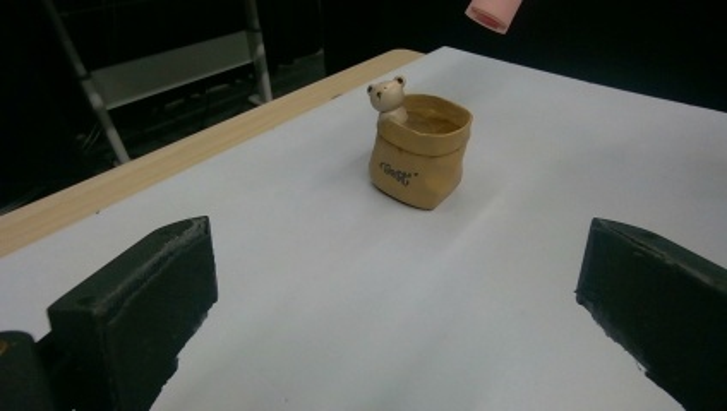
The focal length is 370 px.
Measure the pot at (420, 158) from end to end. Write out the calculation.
Physical size ≈ 9.9 cm
Edges: (399, 201), (422, 95)
Apparent size = √((422 − 399)² + (201 − 95)²) = 108 px
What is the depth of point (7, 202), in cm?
127.0
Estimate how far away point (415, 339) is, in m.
0.239
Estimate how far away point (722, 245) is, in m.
0.307
